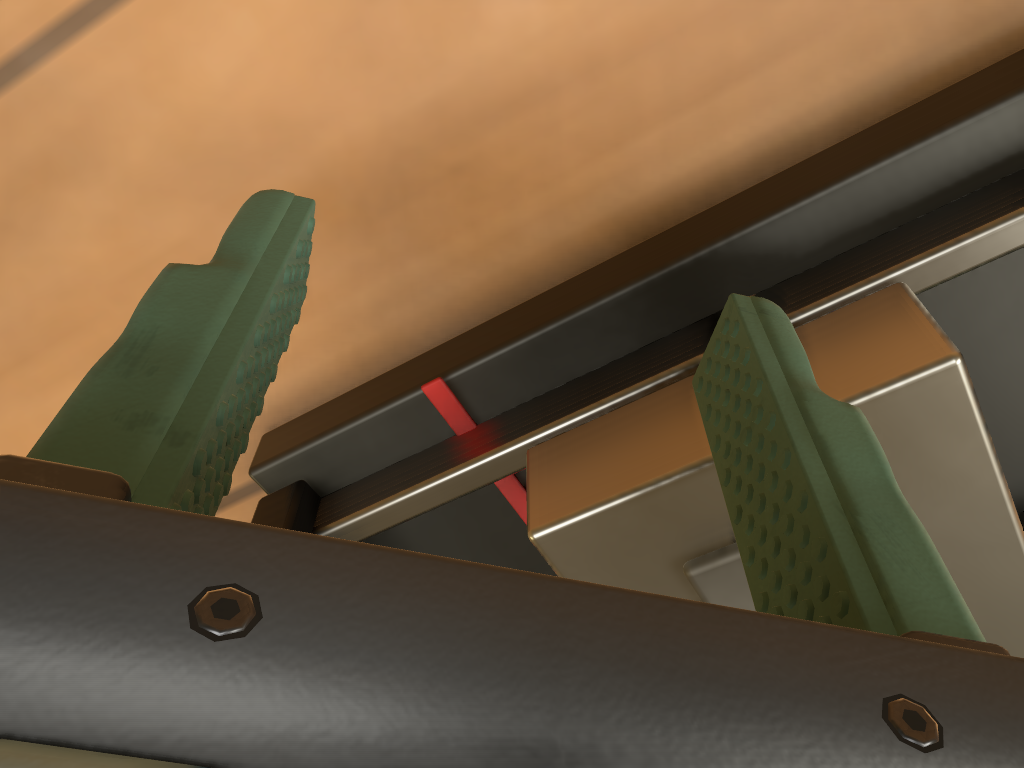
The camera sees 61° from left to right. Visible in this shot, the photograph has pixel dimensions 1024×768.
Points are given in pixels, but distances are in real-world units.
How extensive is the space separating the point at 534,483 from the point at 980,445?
8.9 cm

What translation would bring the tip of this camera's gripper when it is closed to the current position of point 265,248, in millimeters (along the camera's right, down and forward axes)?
(-36, -4, -28)

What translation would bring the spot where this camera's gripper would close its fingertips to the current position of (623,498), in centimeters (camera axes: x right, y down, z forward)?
(2.2, 3.8, 2.2)

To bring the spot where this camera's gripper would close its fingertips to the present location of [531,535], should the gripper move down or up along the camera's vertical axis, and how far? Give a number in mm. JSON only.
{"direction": "down", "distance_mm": 47}

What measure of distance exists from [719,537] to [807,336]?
0.149 ft

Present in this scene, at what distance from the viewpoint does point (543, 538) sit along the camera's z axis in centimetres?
18.0

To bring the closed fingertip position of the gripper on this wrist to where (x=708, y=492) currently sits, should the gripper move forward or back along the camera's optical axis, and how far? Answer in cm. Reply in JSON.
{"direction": "forward", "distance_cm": 2.1}

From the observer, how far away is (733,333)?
5.67 inches

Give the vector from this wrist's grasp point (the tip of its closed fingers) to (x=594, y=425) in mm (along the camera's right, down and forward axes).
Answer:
(18, 25, 44)

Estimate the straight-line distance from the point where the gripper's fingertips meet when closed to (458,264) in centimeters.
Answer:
6.7

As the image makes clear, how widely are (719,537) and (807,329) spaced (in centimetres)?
4.7

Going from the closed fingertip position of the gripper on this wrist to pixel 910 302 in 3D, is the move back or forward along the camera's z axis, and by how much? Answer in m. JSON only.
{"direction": "forward", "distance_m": 0.019}

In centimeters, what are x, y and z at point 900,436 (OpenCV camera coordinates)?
(7.3, 1.0, 16.5)

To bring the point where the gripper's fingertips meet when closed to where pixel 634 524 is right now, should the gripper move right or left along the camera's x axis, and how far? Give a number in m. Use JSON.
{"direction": "right", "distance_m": 0.024}

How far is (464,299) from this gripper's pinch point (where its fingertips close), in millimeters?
71

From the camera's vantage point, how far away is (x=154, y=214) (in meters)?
0.209

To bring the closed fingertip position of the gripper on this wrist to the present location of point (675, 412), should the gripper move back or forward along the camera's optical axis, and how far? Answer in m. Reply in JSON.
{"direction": "forward", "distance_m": 0.032}

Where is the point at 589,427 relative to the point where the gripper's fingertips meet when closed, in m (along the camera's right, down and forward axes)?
(0.017, 0.025, 0.045)

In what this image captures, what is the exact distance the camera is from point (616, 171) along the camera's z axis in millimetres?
202

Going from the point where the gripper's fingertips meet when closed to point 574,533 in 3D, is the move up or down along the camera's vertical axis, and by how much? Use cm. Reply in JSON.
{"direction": "down", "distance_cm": 4.6}
